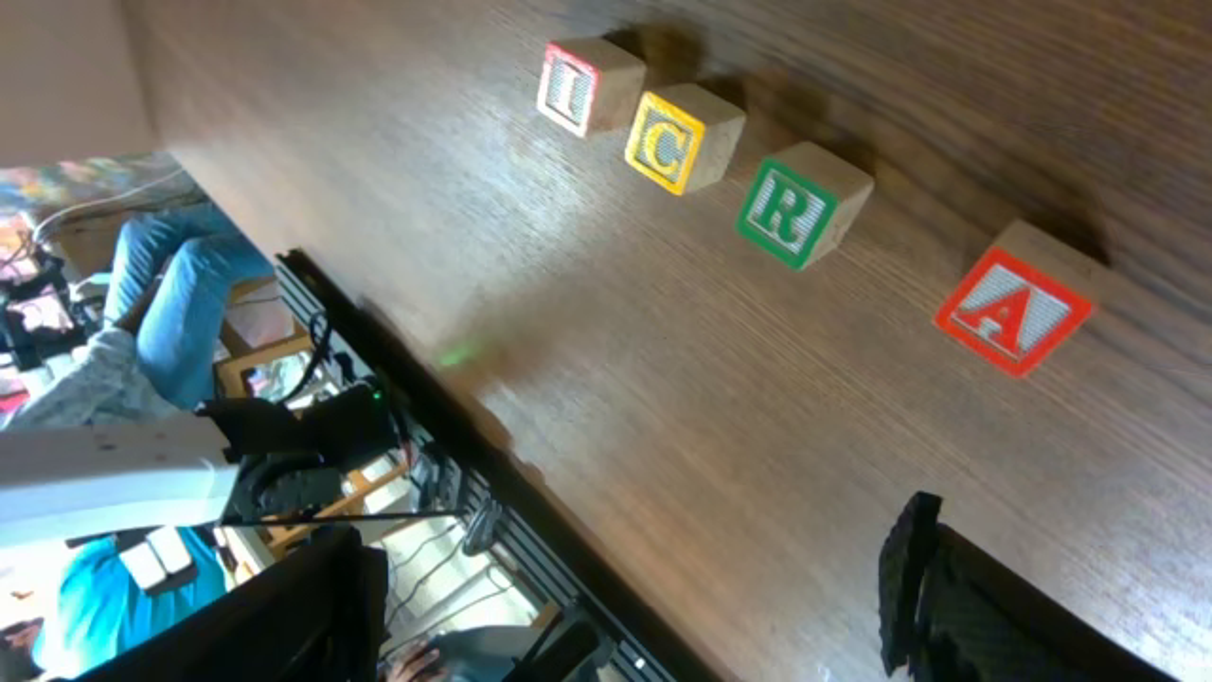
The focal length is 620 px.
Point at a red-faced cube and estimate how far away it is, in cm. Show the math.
Pixel: (1019, 304)
Edges: (983, 355), (1065, 246)
Span in the image = √((1065 − 983)² + (355 − 246)²) = 136 px
Real span ≈ 4.0 cm
Distance = focal length × real span / span in the image = 620 × 4.0 / 136 = 18.2 cm
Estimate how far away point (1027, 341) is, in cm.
17.5
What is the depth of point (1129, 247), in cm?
17.5
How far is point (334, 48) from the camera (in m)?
0.41
